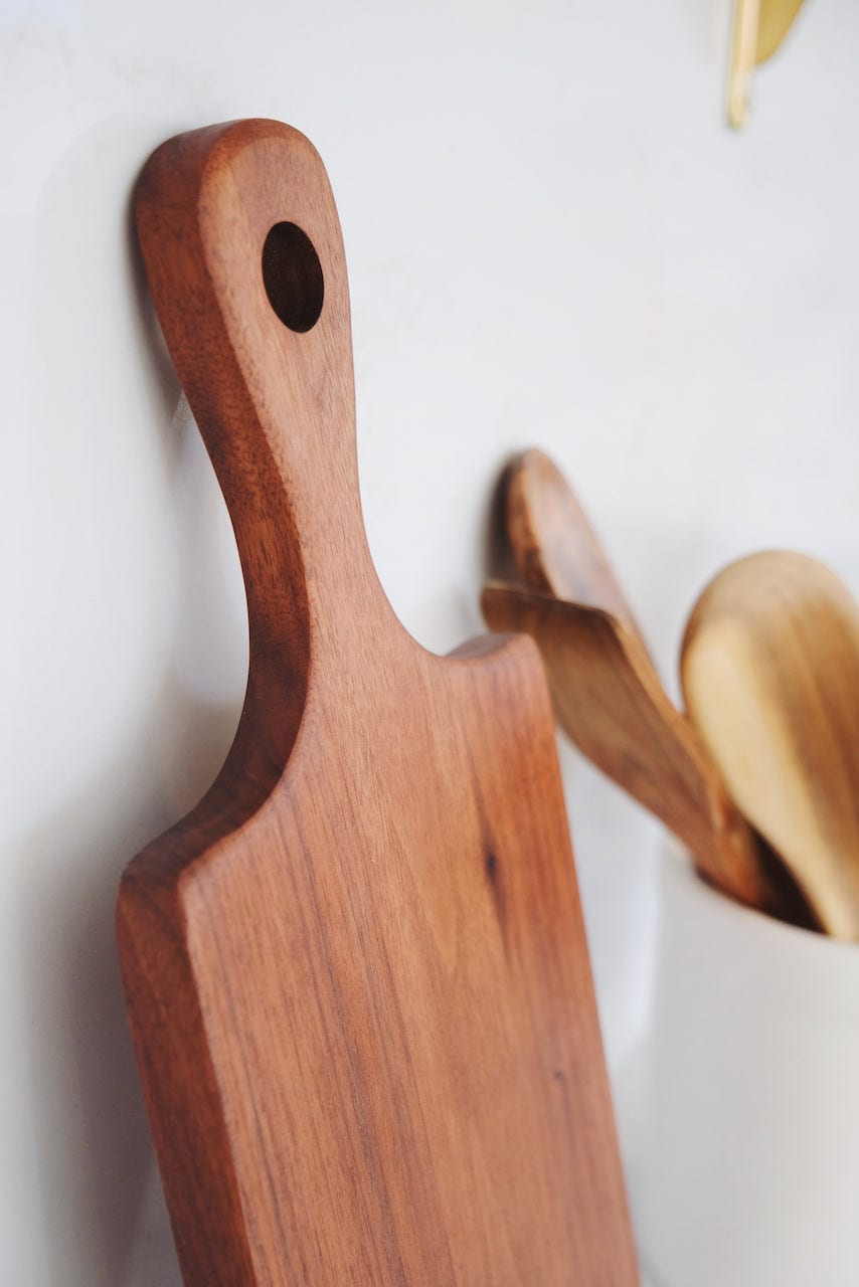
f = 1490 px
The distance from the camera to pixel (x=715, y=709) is 394mm.
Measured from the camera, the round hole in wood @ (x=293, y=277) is 285mm away.
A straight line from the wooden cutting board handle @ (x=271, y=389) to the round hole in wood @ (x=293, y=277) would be 30mm long.
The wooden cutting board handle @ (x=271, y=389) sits 268mm from the camera.
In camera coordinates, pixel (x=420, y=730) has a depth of 309mm.
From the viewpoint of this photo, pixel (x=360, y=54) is 322mm away.
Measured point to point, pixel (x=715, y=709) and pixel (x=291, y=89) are 189mm apart.
